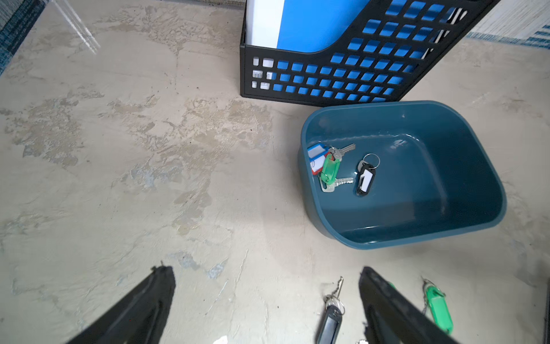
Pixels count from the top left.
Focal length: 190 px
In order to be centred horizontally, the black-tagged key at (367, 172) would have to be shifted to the left.
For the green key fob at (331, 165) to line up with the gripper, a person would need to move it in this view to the left.
